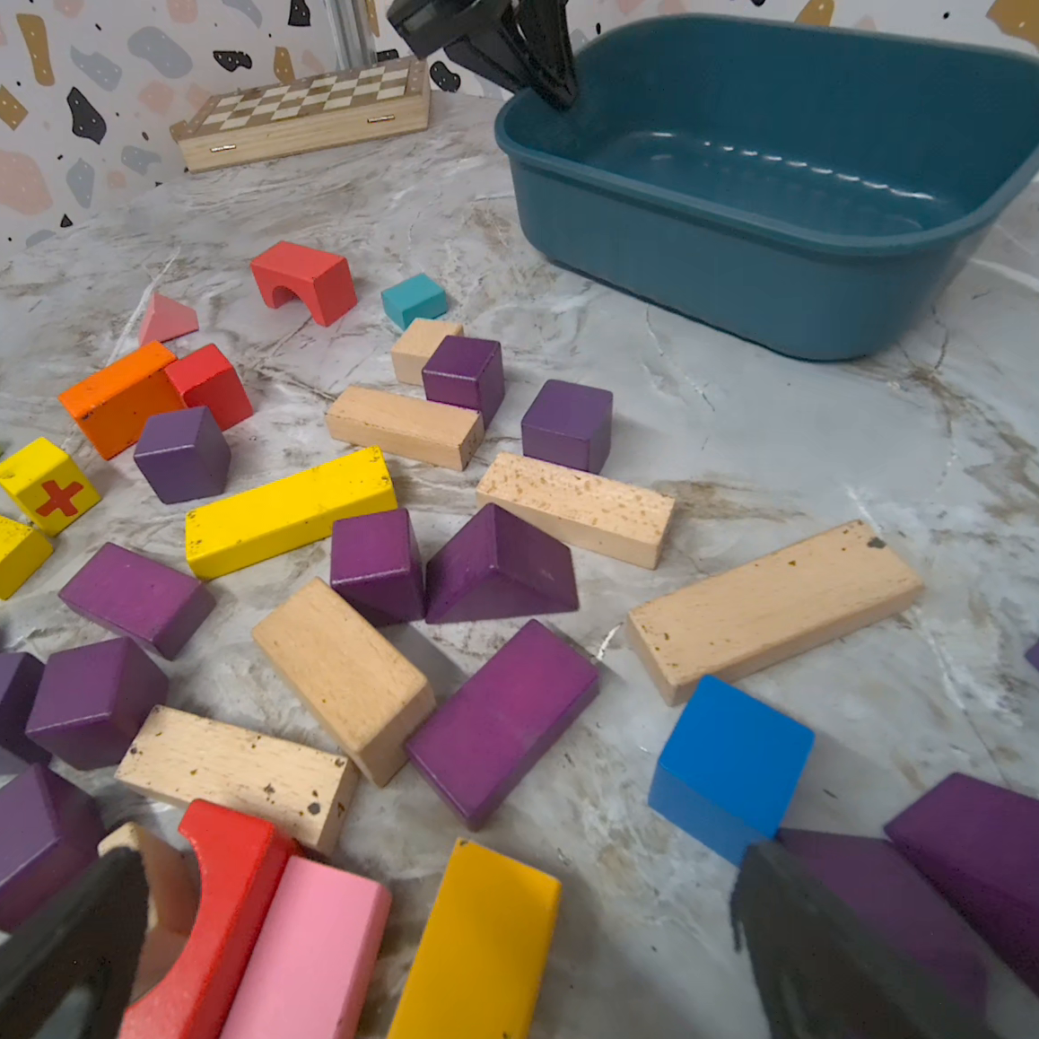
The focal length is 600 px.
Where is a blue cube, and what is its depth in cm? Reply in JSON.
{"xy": [735, 755], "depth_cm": 15.4}
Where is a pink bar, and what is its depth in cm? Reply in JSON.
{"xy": [292, 1020], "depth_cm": 14.3}
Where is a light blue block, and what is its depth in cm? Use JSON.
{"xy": [417, 299], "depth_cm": 35.5}
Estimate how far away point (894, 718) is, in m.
0.182
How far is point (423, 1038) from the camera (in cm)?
13.9
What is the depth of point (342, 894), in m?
0.160
